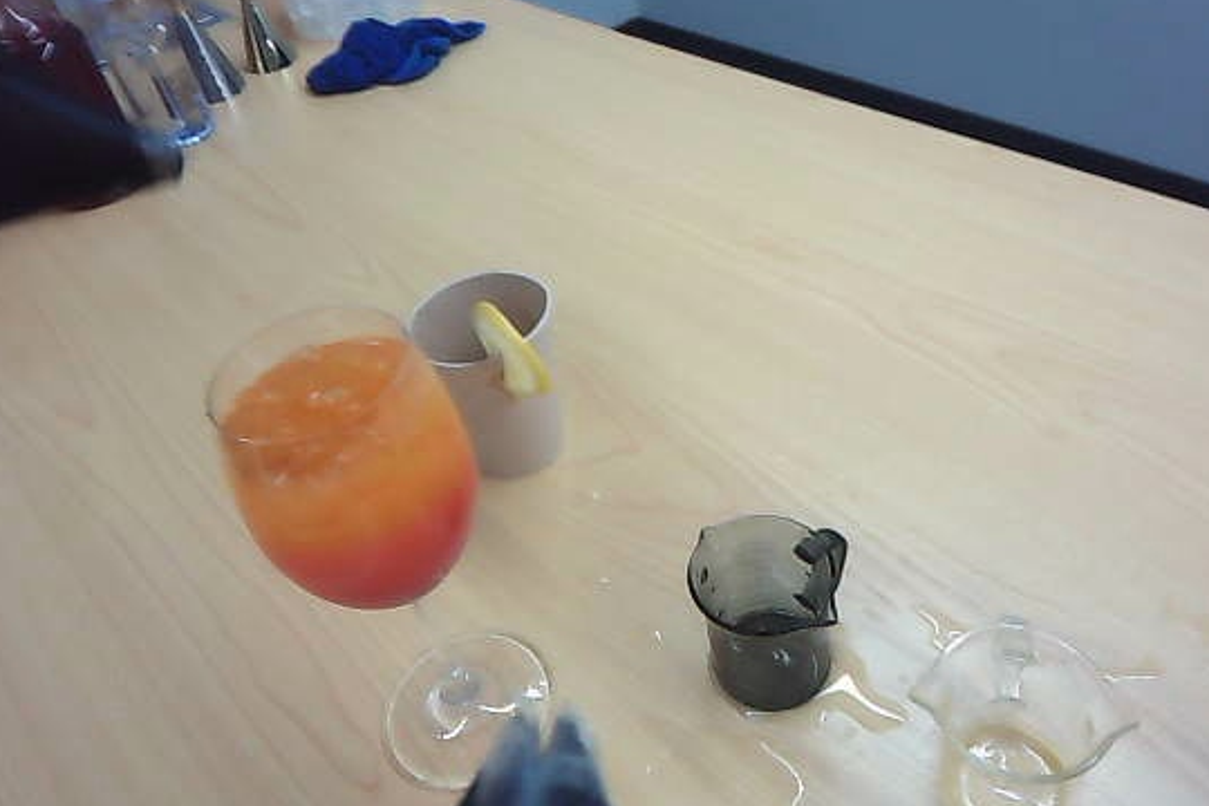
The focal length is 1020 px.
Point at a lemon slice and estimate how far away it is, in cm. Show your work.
Pixel: (527, 377)
Endpoints: (483, 301), (535, 393)
Size in pixels = sqrt((535 - 483)^2 + (393 - 301)^2) = 106 px
Physical size ≈ 5.3 cm
Depth = focal length * physical size / size in pixels = 1020 * 5.3 / 106 = 51.0 cm
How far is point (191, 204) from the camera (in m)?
0.846
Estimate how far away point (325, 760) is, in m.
0.440
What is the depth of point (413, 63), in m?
0.973
